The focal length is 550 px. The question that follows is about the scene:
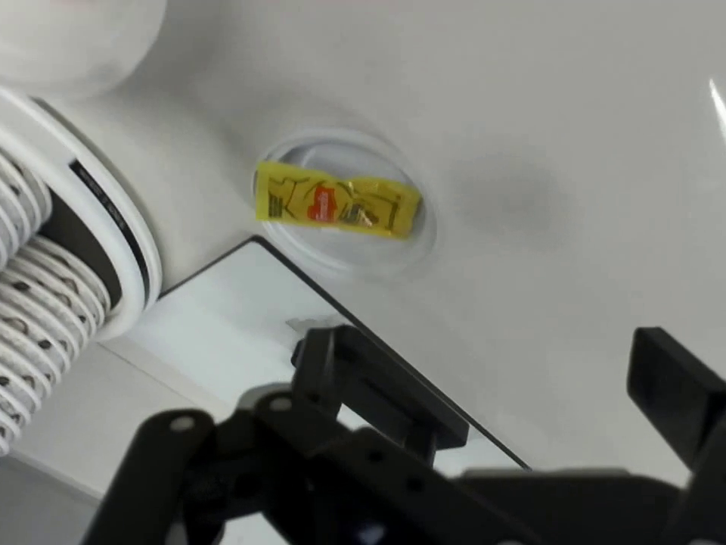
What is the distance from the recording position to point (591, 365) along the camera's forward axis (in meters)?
0.317

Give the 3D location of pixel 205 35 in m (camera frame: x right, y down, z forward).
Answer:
(-0.065, -0.097, 0.230)

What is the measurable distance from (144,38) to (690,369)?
0.749ft

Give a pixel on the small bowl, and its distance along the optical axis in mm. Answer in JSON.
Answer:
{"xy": [346, 253], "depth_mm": 305}

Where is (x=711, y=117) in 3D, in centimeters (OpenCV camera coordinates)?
(12.4, -5.5, 19.4)

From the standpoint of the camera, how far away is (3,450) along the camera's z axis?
30.7 cm

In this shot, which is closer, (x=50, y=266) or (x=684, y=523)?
(x=684, y=523)

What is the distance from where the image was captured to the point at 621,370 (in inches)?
12.27

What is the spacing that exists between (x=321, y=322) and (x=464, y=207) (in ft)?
0.485

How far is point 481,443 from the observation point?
0.425 metres

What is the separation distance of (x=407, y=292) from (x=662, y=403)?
18.4 cm

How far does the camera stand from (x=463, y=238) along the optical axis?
272mm

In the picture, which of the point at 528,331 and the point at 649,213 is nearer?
the point at 649,213

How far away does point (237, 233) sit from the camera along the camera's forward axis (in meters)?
0.324

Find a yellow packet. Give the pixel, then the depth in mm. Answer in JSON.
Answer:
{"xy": [338, 201], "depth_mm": 220}

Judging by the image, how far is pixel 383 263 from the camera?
11.91 inches

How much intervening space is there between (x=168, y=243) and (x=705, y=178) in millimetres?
291

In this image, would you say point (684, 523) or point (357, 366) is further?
point (357, 366)

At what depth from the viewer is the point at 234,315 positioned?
0.393m
